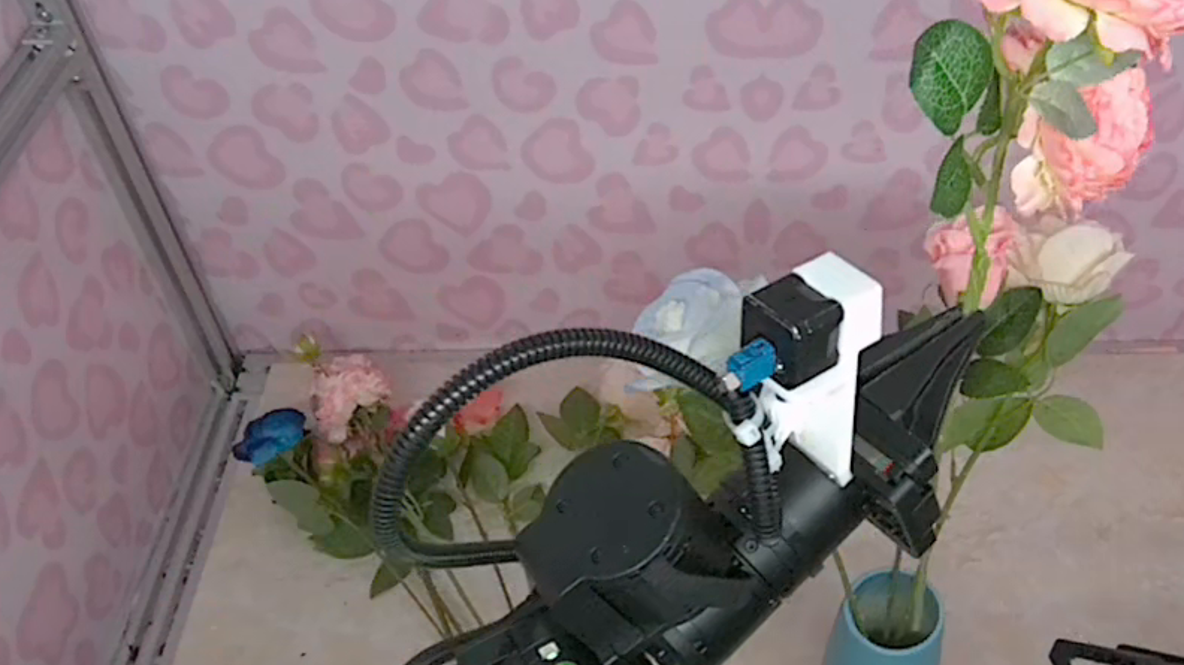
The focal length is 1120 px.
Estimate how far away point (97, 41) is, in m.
0.976
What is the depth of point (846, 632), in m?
0.772
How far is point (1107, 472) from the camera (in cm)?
111.7
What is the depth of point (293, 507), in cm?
105.7
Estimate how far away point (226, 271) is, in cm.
118.6
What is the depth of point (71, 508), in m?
1.002
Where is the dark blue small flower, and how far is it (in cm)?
(275, 435), 107.0 cm
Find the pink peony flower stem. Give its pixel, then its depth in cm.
(346, 386), 104.6 cm
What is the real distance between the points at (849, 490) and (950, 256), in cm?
24.3
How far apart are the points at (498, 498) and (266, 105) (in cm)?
42.4
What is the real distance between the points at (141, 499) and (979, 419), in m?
0.843
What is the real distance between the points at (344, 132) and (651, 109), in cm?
29.1
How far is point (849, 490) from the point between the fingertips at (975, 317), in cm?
10.6
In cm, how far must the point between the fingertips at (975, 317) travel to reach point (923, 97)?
13.3
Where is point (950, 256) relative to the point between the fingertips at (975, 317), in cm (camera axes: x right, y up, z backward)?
2.2, 5.4, -15.2
